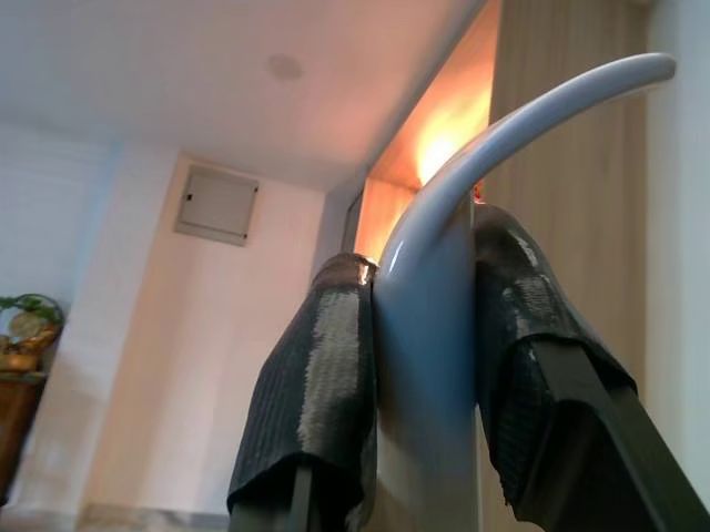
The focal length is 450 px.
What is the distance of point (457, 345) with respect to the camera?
0.076 m

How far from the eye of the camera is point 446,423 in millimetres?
79

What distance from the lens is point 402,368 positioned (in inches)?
3.01

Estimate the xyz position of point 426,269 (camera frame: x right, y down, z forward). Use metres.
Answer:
(0.012, 0.002, 0.073)

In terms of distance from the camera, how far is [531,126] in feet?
0.226

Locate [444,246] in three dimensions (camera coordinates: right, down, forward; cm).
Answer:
(1.5, -0.2, 7.5)

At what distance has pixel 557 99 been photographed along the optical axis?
68 mm

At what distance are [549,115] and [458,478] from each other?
0.063m

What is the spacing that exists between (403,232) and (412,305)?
0.012m

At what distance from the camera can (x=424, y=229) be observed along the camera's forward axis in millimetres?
74

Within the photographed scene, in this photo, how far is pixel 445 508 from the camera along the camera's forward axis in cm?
8.2

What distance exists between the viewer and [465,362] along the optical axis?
77mm

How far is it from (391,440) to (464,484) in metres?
0.016

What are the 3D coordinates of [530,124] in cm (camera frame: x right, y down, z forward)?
(2.7, -2.0, 6.8)

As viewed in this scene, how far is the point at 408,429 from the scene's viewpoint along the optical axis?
0.258ft
